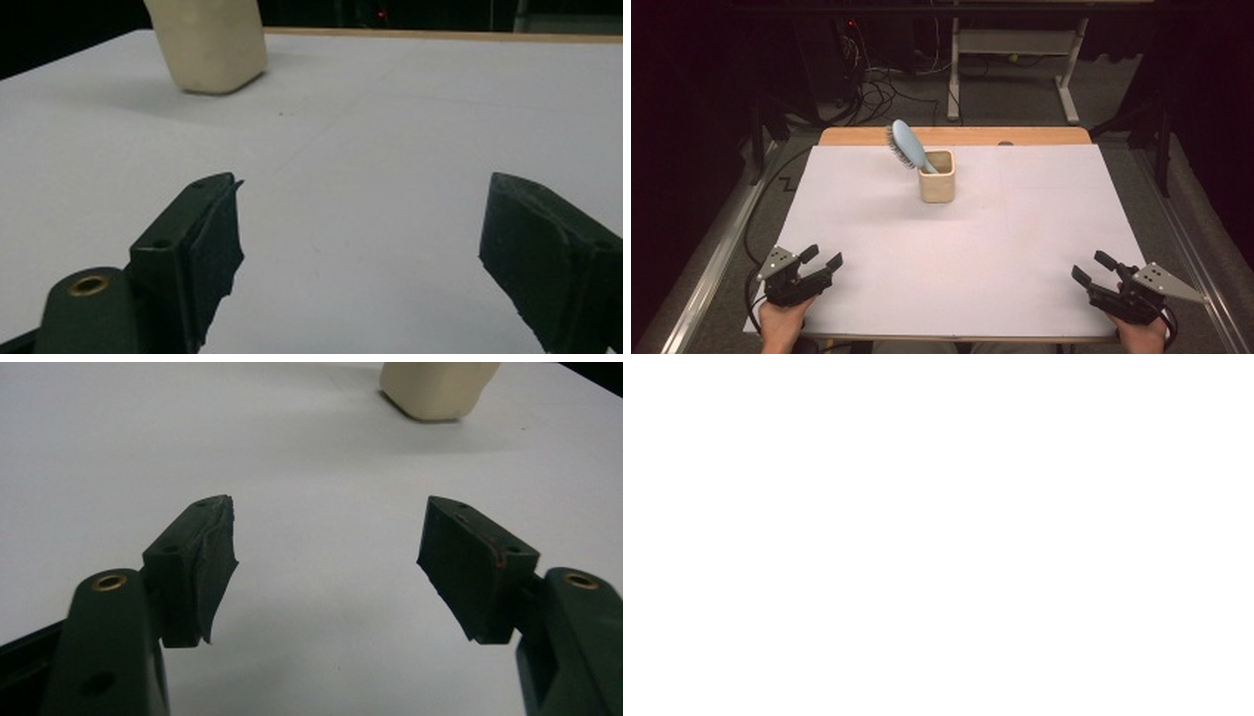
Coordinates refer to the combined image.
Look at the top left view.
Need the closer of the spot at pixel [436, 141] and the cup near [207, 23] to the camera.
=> The spot at pixel [436, 141]
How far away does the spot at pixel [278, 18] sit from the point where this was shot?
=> Approx. 1374 mm
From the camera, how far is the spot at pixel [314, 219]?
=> Approx. 223 mm
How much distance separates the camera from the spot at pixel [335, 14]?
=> Approx. 1674 mm
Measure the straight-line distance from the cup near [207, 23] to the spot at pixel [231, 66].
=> Approx. 43 mm
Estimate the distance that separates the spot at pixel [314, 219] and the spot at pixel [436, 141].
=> Approx. 105 mm
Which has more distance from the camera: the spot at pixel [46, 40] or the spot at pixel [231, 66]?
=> The spot at pixel [46, 40]
